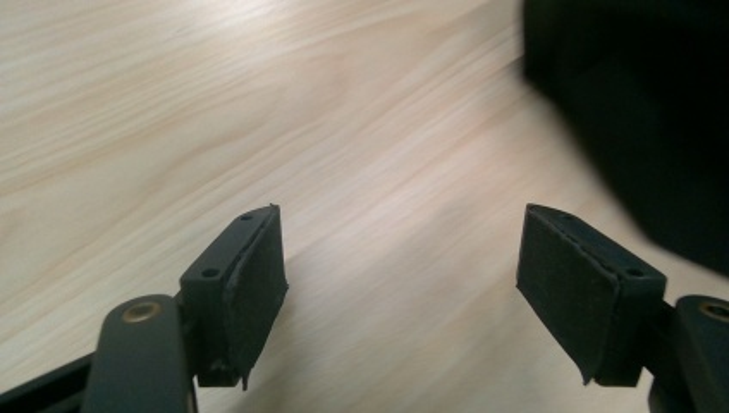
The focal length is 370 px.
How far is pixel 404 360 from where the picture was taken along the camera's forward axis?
4.51 inches

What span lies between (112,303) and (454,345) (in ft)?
0.350

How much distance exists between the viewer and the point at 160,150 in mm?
137

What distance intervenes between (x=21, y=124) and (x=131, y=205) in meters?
0.055

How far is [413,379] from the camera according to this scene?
11.2 centimetres

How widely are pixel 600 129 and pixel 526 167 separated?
43 mm

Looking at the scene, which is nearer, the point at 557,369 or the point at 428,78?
the point at 557,369

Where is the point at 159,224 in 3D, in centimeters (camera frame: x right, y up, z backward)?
(-6.9, -0.6, -12.5)

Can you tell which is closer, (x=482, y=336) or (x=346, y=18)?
(x=482, y=336)

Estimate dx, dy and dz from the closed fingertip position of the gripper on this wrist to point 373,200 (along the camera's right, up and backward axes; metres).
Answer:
(-0.006, 0.010, -0.023)

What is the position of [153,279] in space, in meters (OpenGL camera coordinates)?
(-0.067, -0.023, -0.118)

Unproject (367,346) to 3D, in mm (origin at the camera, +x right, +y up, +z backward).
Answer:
(1, -43, -115)

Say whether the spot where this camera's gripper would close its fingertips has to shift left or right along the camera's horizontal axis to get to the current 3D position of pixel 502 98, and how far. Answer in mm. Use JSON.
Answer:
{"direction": "right", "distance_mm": 51}

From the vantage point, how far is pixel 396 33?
0.174 metres

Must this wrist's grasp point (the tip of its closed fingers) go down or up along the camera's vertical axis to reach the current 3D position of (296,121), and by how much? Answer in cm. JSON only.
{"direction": "up", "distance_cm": 4.1}

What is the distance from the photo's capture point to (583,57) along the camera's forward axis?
16.9 centimetres

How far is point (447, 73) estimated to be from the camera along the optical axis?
167 mm

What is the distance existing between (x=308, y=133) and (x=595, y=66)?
134 mm

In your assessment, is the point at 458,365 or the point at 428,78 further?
the point at 428,78

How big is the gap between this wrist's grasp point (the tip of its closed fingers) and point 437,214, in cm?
2.9

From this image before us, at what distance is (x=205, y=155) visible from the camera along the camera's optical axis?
0.452 ft

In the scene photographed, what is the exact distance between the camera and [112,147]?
0.136 m

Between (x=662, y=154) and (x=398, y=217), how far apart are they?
0.397ft

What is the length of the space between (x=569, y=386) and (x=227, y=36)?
18.6cm

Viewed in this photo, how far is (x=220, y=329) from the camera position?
62 mm
